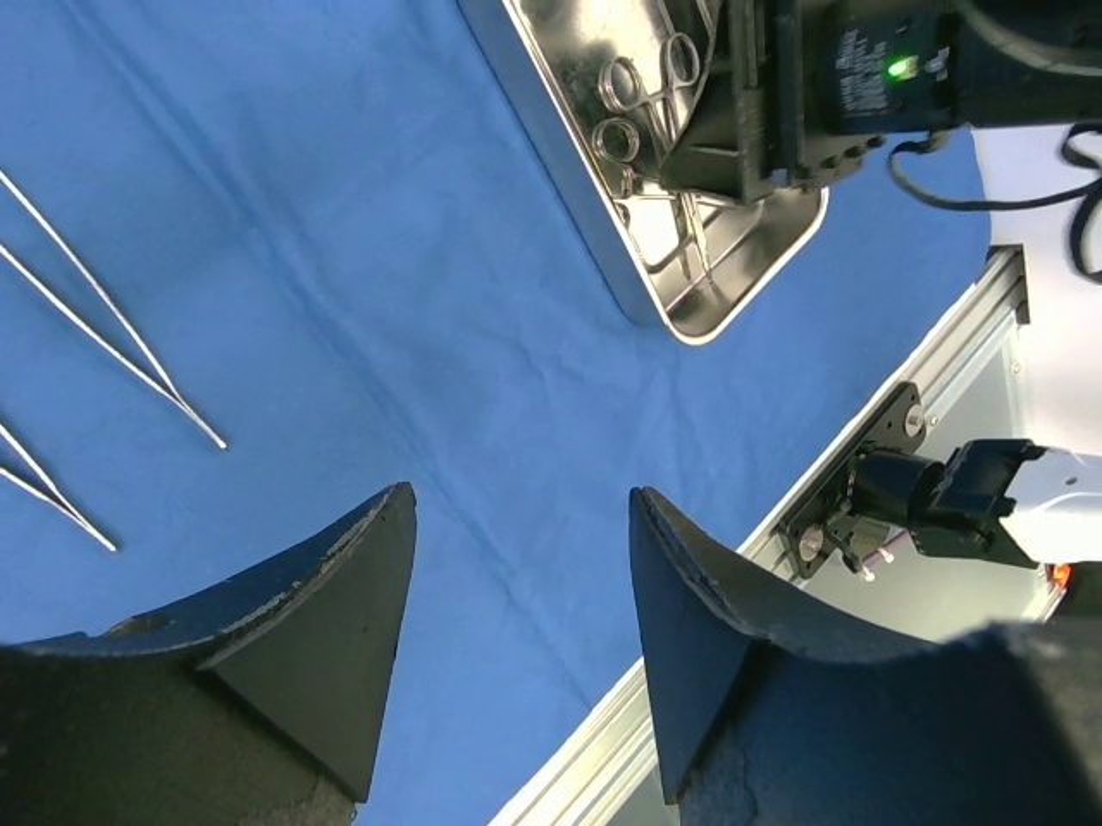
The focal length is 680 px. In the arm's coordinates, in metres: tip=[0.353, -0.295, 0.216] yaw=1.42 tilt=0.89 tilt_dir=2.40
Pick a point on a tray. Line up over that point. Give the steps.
Tray: at (534, 61)
Where the gripper would land: (301, 390)
Gap right in the image ≈ 0.096 m
Gap up in the image ≈ 0.145 m
Image right, in the arm's axes = (cos(yaw), sin(yaw)) = (cos(1.42), sin(1.42)) = (0.150, 0.989)
Image up, in the arm's axes = (-sin(yaw), cos(yaw)) = (-0.989, 0.150)
Move = gap right × image right + gap up × image up = 0.096 × (0.150, 0.989) + 0.145 × (-0.989, 0.150) = (-0.129, 0.117) m
Goal = tip + move = (0.353, -0.295) + (-0.129, 0.117) = (0.224, -0.178) m
Length of the move = √((-0.129)² + 0.117²) = 0.174 m
Lined up to begin with (within 0.02 m)? 0.174 ≥ 0.02, so no
